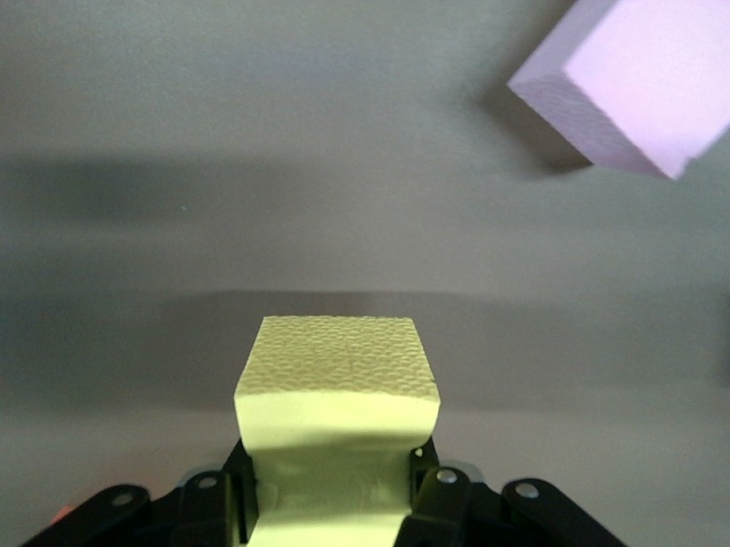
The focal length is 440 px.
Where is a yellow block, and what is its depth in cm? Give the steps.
Position in the image: (338, 393)
Endpoints: (240, 431), (431, 431)
Size in the image = 431 - 240 = 191 px
Actual size ≈ 5.3 cm
Depth = focal length · actual size / size in the image = 440 · 5.3 / 191 = 12.2 cm
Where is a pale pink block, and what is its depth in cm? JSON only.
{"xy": [630, 74], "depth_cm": 14.6}
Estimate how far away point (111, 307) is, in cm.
23.5
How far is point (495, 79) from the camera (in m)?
0.199
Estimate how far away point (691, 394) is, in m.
0.254
